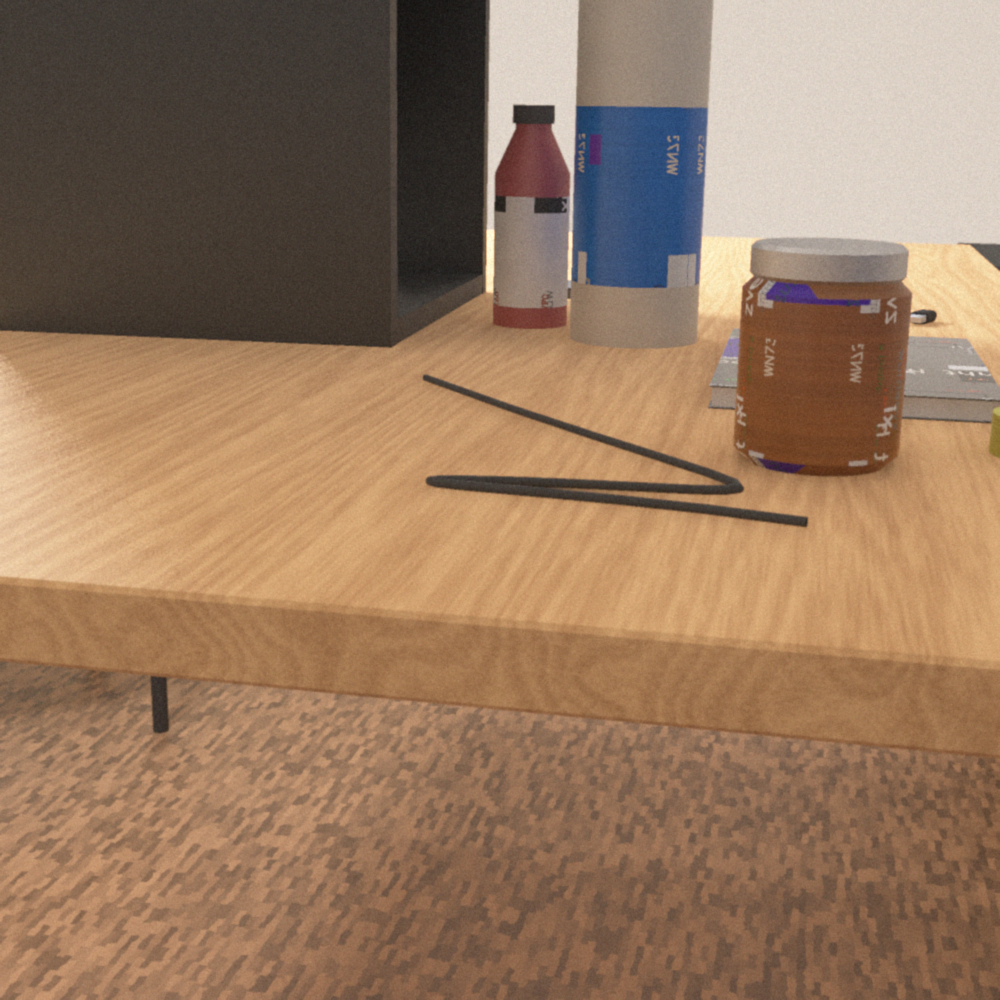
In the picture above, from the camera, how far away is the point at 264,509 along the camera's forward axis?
0.57 metres

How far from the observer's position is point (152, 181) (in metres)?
0.97

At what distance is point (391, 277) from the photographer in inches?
37.63

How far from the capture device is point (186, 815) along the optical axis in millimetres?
2287

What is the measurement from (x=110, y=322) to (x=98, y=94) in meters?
0.15

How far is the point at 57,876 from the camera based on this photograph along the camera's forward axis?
6.889ft

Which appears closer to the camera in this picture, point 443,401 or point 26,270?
point 443,401

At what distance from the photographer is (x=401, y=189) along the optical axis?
1251mm

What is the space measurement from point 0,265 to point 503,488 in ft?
1.81

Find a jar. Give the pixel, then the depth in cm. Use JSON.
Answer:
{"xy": [822, 355], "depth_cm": 61.8}

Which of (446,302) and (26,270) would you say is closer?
(26,270)

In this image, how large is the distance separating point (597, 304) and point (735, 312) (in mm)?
222

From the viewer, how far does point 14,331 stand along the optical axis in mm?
1012

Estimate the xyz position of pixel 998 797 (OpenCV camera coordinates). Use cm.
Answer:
(80.7, 48.2, 238.9)

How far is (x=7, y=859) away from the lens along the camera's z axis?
214.5 centimetres

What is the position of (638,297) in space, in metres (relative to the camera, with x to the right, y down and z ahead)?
(0.091, -0.133, 0.970)

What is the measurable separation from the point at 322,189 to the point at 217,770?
5.471 feet

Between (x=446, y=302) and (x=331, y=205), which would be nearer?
(x=331, y=205)
